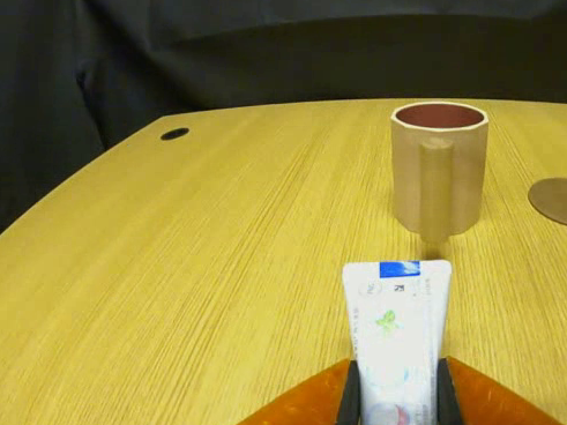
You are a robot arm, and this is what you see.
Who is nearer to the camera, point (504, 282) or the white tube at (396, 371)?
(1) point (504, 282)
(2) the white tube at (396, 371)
(2)
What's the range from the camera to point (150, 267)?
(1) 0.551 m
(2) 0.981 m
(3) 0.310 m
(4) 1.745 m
(3)
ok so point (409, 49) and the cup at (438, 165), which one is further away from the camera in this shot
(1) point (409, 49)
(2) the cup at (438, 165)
(1)
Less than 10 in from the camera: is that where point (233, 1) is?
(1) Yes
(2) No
(2)
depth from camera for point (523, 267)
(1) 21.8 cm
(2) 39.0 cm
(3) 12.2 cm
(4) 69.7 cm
(1)
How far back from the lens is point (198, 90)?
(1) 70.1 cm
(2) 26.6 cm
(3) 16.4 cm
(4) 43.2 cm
(1)
